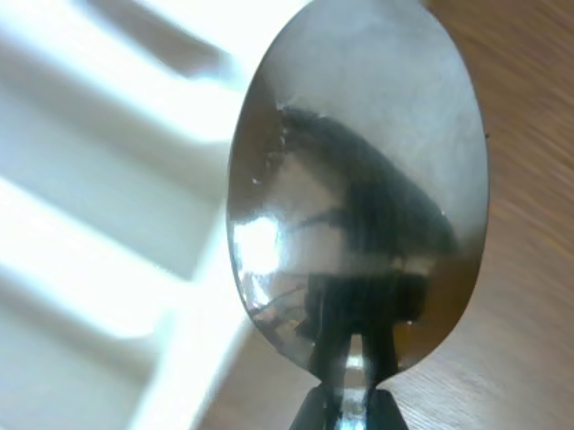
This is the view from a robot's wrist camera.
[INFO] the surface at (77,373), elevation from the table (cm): 0
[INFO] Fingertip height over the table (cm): 10
